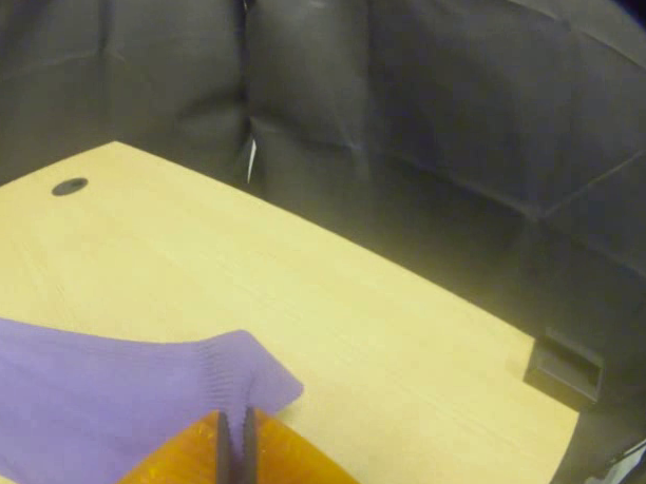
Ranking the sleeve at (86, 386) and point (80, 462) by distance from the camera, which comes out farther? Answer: sleeve at (86, 386)
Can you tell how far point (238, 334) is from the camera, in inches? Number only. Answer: 7.3
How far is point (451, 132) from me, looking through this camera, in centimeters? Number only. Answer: 43.3
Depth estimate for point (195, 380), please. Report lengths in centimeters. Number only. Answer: 15.3
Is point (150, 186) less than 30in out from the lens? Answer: yes
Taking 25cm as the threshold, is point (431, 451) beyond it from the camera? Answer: no
